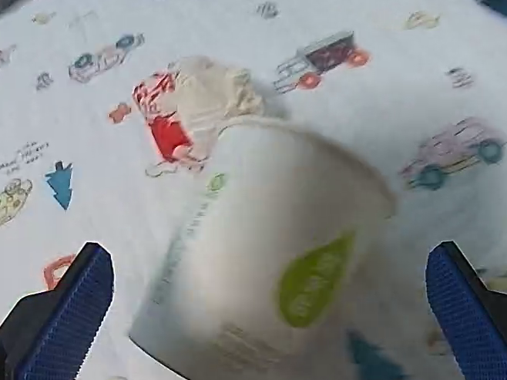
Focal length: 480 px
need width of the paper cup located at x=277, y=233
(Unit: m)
About 0.05 m
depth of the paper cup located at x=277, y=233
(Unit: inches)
About 5 in
